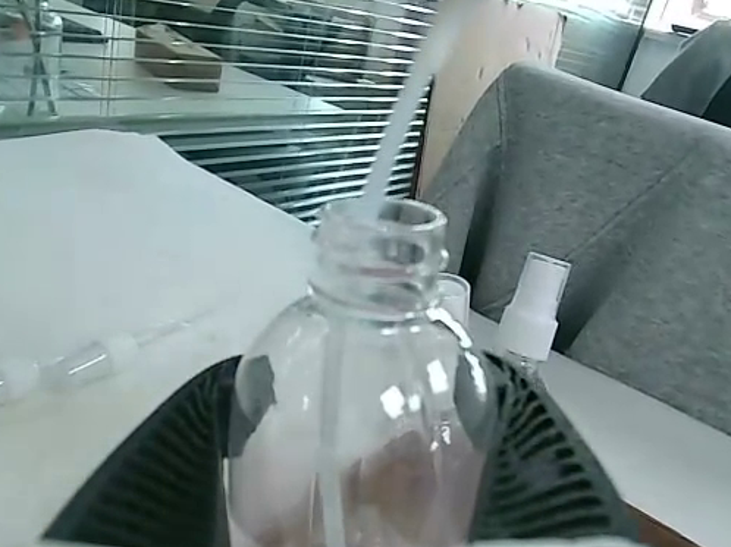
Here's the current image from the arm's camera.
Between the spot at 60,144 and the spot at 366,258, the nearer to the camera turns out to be the spot at 366,258.
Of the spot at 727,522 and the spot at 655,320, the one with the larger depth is the spot at 655,320.
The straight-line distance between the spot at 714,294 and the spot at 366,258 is 42.3 centimeters.
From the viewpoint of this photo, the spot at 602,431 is 44.8 centimeters away.
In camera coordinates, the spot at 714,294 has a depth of 45.2 centimeters.
